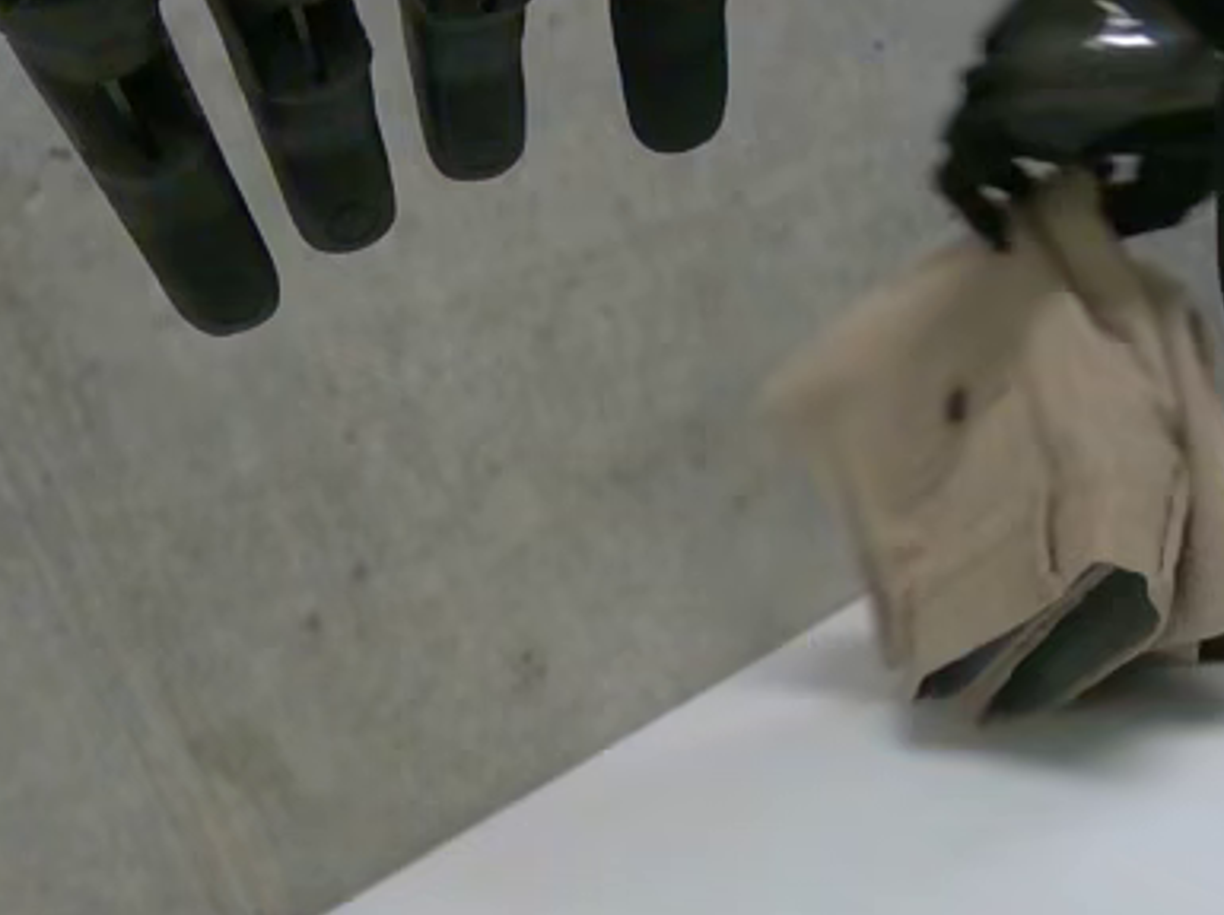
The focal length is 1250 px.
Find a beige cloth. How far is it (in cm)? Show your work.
Position in the image: (1012, 430)
Endpoints: (935, 254), (1123, 661)
Size in pixels = √((1123 - 935)² + (661 - 254)²) = 448 px
Physical size ≈ 20.2 cm
Distance from the camera = focal length · physical size / size in pixels = 1250 · 20.2 / 448 = 56.4 cm
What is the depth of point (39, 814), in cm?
62.1
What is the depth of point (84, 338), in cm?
63.6
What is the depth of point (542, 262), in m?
0.79
